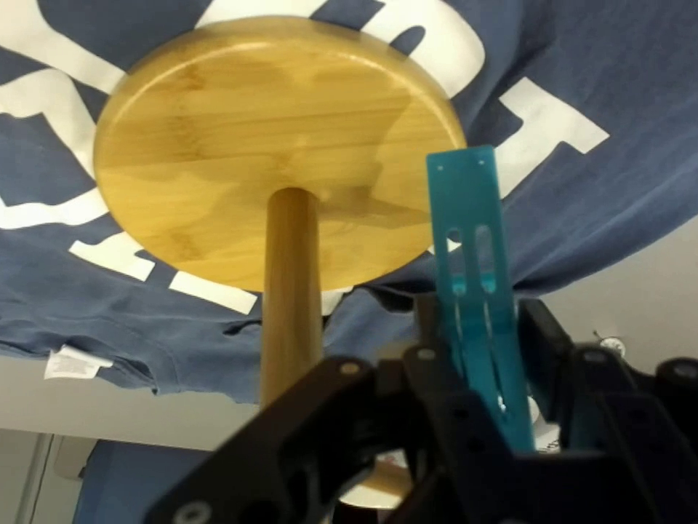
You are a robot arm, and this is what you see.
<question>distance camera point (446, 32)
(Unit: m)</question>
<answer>About 0.190 m</answer>
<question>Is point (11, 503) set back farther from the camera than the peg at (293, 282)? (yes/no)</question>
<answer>Yes</answer>
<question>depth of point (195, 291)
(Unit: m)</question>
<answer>About 0.321 m</answer>
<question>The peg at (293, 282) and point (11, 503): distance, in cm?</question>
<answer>About 145.4 cm</answer>
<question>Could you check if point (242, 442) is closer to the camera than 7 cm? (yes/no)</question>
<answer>No</answer>
